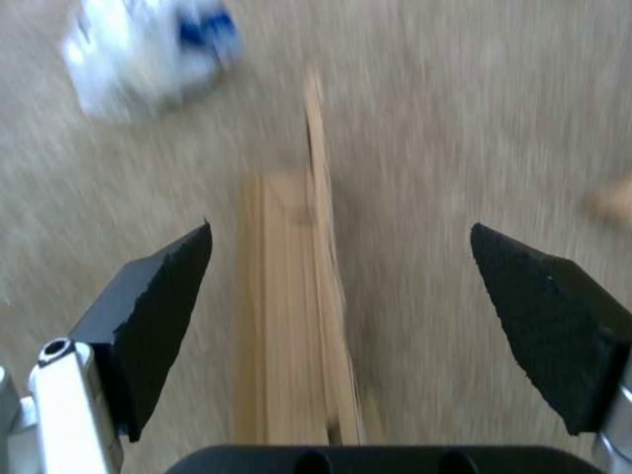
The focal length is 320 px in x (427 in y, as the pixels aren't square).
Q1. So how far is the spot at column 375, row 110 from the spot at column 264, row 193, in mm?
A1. Approx. 101mm.

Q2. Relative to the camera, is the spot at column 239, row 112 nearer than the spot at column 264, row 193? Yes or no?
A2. No.

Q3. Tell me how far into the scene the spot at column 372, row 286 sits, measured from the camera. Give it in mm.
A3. Approx. 202mm.

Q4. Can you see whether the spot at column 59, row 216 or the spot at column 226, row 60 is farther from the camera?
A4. The spot at column 226, row 60.

